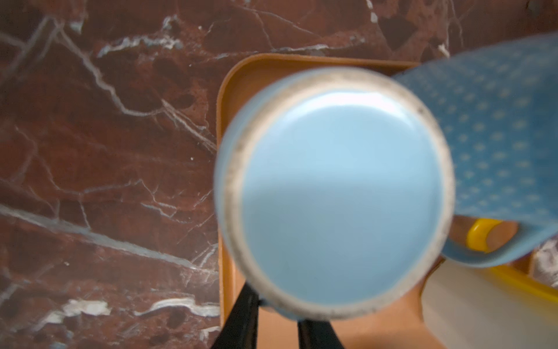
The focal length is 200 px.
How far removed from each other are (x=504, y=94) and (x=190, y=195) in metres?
0.167

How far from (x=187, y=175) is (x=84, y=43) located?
0.339 ft

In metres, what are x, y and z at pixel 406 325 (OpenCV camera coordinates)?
(0.118, 0.129, 0.179)

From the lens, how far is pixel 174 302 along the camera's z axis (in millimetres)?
157

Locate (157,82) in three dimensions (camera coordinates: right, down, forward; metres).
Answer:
(-0.085, -0.060, 0.137)

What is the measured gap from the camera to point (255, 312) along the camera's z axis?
0.223 feet

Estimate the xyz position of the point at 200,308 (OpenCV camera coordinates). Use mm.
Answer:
(-63, 103, 160)

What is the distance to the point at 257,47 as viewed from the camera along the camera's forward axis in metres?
0.141

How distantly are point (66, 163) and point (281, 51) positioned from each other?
0.555ft

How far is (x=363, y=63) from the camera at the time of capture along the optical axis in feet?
0.469

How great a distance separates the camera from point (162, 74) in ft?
0.447

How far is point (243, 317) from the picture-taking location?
0.204 ft

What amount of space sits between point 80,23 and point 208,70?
8.4cm

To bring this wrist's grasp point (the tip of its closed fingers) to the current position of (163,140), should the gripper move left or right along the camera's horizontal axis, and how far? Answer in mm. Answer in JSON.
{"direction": "left", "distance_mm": 82}

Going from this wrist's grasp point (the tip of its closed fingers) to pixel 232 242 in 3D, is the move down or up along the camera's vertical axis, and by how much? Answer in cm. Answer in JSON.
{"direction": "up", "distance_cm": 3.6}

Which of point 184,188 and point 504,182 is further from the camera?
point 184,188

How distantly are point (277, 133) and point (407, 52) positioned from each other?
0.168 m

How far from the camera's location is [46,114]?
13.2 centimetres

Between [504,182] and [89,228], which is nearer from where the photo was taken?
[504,182]

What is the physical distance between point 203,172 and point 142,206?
50mm

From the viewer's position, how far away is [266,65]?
0.135m

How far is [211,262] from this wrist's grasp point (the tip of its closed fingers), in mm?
83

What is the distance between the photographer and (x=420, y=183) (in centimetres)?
4.9

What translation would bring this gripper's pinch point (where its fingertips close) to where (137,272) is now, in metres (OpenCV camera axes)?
(-0.108, 0.020, 0.057)
